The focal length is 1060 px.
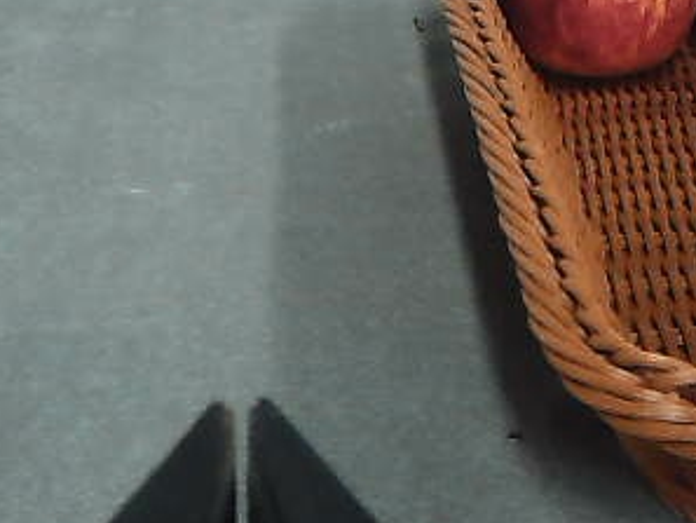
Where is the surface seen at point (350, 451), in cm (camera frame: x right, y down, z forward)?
(0.0, 4.8, 27.6)

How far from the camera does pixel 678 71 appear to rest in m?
0.406

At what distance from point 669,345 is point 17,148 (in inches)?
9.52

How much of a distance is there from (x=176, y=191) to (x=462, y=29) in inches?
4.46

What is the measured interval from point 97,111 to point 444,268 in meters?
0.166

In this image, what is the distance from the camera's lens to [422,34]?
1.526 ft

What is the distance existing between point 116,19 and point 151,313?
8.49 inches

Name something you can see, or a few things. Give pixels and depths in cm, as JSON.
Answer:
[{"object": "wicker basket", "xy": [601, 320], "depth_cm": 22.1}]

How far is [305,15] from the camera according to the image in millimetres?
484

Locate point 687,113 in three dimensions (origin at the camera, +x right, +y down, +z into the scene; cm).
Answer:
(11.8, -5.2, 38.3)

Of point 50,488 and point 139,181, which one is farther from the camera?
point 139,181

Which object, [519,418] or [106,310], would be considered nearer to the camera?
[519,418]

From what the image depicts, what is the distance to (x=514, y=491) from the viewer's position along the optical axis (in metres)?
0.267

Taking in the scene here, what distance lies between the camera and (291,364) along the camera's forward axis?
0.989 ft

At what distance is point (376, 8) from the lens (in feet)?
1.606

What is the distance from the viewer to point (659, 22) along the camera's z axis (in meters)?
0.374

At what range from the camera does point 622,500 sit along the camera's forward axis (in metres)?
0.265

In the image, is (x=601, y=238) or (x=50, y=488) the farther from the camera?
(x=601, y=238)
